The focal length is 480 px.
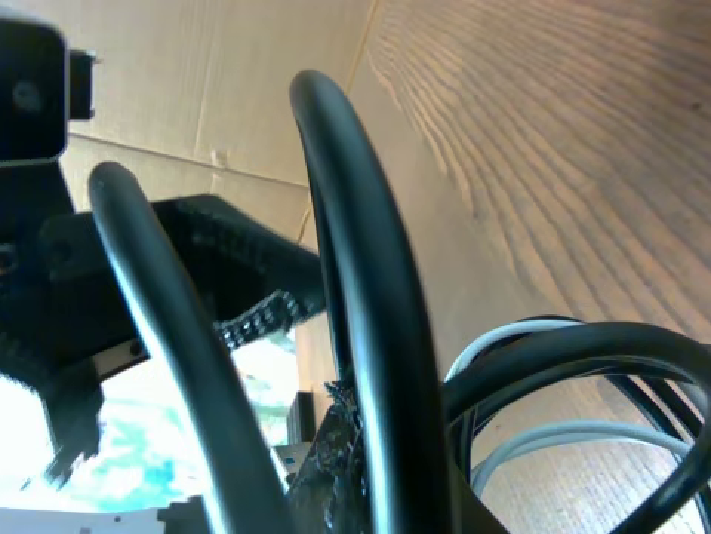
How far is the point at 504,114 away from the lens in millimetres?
325

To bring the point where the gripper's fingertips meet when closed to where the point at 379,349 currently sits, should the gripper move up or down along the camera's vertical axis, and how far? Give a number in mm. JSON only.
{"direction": "up", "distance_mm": 26}

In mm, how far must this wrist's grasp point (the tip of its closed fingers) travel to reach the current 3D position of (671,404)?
143

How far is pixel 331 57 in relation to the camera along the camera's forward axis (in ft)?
2.459

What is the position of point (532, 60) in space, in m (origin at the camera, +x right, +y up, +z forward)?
(0.113, 0.132, 0.304)

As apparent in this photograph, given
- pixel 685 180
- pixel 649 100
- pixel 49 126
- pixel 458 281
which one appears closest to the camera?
pixel 49 126

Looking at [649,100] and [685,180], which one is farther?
[649,100]

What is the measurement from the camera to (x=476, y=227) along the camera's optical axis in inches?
13.20

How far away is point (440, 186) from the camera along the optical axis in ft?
1.307

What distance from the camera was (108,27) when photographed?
66.3cm

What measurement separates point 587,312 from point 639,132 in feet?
0.280

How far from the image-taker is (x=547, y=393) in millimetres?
241

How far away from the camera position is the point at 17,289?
0.149 metres

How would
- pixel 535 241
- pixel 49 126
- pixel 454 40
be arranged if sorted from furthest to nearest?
1. pixel 454 40
2. pixel 535 241
3. pixel 49 126

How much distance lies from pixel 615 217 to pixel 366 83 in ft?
1.729

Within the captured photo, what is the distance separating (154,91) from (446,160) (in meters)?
0.535

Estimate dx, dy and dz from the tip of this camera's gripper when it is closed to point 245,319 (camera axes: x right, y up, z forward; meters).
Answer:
(-0.042, 0.015, 0.082)

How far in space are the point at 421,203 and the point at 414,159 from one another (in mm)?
58

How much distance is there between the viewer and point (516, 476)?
0.826 ft

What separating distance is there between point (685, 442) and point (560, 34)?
231 millimetres

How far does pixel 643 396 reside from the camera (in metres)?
0.188

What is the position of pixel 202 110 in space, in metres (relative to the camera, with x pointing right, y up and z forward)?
(-0.242, 0.247, 0.761)

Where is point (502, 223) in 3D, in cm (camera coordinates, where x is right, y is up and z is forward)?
(9.4, 2.8, 30.5)

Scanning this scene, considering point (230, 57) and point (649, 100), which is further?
point (230, 57)

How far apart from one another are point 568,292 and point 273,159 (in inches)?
26.36

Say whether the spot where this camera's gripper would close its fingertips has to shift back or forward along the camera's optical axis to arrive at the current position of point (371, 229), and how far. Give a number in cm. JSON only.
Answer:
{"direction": "back", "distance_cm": 4.0}

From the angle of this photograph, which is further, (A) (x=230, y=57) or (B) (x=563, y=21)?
(A) (x=230, y=57)
